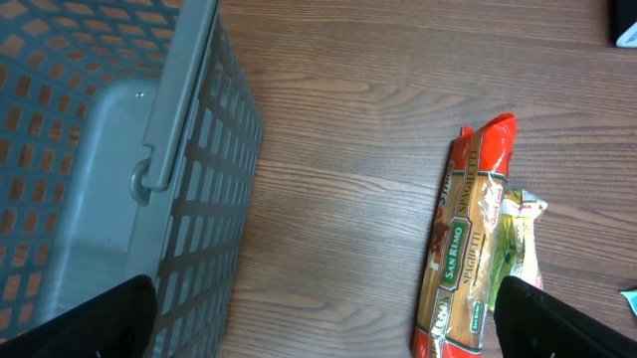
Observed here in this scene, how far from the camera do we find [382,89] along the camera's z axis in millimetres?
426

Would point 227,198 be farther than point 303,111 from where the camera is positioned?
No

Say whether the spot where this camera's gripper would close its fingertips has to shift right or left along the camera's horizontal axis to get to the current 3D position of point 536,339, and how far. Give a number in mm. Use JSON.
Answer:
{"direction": "right", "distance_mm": 53}

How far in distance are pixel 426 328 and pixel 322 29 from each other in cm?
39.8

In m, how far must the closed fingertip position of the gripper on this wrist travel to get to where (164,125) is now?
0.121

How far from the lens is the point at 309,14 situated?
0.450 m

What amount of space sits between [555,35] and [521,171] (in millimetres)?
188

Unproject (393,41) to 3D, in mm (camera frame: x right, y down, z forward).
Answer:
(98, -187, 434)

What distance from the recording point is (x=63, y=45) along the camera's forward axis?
1.132 feet

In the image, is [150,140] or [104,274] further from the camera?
[104,274]

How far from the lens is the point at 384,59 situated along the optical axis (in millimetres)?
431

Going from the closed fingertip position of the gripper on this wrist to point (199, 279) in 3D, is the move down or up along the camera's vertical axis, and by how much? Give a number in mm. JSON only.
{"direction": "down", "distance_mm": 46}

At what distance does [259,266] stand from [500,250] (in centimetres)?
28.2

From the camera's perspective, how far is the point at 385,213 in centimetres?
40.5

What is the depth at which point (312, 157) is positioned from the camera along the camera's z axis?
422 mm

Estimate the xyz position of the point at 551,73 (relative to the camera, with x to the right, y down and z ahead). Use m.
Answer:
(0.296, -0.137, 0.409)

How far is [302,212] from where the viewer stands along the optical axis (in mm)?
415

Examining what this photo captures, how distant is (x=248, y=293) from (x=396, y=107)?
305mm

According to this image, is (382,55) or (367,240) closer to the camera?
(367,240)

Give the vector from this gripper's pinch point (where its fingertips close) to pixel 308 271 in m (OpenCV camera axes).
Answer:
(-0.015, 0.081, 0.309)

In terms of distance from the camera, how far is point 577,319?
6.7 centimetres

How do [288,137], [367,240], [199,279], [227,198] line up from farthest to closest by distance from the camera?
1. [288,137]
2. [367,240]
3. [227,198]
4. [199,279]

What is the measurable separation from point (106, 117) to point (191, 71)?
36.4 centimetres

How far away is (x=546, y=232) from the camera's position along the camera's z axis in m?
0.384

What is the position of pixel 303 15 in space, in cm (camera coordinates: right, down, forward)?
(-2.5, -23.1, 45.0)

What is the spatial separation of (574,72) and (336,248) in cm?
37.6

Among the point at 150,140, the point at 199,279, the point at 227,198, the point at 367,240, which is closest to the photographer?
the point at 150,140
